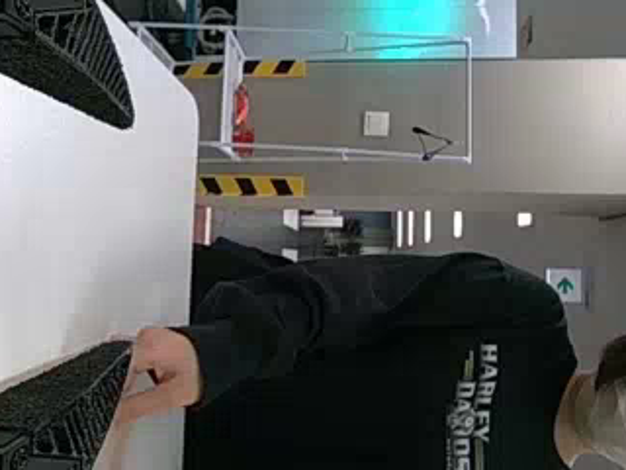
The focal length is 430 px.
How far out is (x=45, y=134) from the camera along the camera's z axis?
33.3cm

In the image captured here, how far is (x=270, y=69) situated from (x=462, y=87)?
0.994 m

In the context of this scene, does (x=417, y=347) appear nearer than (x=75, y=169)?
No

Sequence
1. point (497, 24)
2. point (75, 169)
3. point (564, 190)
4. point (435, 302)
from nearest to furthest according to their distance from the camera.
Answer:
1. point (75, 169)
2. point (435, 302)
3. point (564, 190)
4. point (497, 24)

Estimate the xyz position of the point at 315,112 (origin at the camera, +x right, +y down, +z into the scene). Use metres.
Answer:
(0.015, -0.641, 2.219)

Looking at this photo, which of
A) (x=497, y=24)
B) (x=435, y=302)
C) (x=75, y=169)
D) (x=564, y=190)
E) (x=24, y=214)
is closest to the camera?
(x=24, y=214)

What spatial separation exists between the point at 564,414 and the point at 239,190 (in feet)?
6.096

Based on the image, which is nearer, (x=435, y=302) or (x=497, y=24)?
(x=435, y=302)

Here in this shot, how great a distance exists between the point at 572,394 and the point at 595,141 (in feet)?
6.091

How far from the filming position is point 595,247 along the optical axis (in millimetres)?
2917

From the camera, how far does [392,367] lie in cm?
67.4

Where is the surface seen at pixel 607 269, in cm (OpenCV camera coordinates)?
(190.0, 22.1, 276.5)

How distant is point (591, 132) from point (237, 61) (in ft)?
5.772

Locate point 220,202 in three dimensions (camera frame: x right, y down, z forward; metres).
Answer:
(-0.593, -0.206, 2.689)

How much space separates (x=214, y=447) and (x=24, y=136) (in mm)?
579

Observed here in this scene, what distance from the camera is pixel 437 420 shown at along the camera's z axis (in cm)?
65.2

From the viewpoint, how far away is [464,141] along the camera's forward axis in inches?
83.67

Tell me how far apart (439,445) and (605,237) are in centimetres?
277.8

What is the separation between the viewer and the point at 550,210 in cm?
260.0

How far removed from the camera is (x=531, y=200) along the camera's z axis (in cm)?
232.8

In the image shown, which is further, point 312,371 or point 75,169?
point 312,371

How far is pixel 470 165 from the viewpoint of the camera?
211.8 centimetres

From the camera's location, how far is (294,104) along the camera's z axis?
2231mm
